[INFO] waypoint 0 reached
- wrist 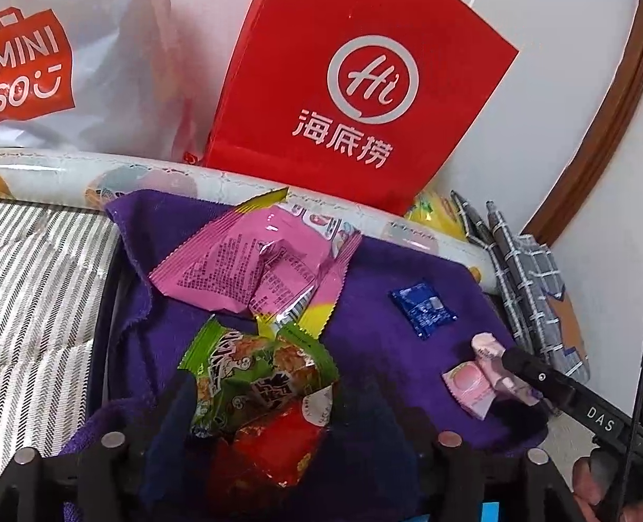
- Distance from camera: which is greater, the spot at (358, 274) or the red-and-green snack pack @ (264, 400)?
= spot at (358, 274)
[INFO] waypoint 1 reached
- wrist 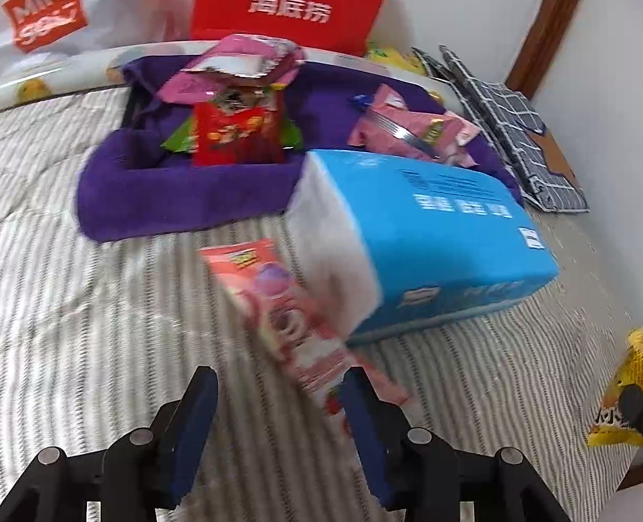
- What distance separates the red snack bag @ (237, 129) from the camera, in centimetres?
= 16.5
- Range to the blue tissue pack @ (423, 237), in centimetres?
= 13.1
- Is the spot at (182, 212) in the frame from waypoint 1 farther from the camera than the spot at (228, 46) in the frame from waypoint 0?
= No.
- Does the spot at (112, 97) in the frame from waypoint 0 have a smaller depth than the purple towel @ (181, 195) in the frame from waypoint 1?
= No.
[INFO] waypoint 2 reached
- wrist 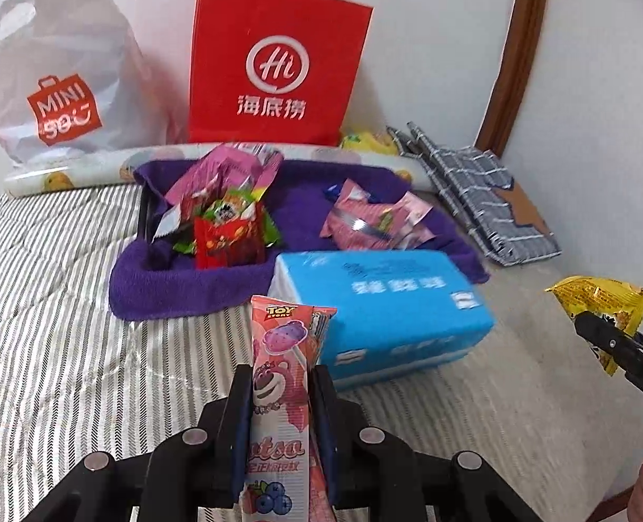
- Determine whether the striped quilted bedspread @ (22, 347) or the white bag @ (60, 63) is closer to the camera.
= striped quilted bedspread
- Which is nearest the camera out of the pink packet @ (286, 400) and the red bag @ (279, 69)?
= pink packet
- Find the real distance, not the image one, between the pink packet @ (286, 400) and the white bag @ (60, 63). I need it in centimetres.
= 41.0
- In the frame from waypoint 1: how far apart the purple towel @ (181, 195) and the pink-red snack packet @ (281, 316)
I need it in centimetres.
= 7.9
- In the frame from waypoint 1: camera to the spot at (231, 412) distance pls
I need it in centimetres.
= 12.0
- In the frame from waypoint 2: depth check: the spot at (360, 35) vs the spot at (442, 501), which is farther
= spot at (360, 35)
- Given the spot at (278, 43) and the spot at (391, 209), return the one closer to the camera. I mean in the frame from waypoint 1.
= spot at (391, 209)
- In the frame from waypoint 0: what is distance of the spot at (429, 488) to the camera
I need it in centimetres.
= 6.0
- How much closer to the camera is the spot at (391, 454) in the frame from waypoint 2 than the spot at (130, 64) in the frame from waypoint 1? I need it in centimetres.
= 14.8
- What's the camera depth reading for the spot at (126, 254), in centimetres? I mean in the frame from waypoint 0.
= 15.5
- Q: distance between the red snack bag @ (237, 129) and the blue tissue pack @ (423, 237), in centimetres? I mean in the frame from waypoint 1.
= 11.4
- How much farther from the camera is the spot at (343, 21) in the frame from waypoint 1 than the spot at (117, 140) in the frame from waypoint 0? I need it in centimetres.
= 12.7
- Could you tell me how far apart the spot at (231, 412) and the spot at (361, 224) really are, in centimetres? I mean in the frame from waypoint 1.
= 9.3
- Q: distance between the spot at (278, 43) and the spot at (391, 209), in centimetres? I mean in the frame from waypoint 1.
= 20.7
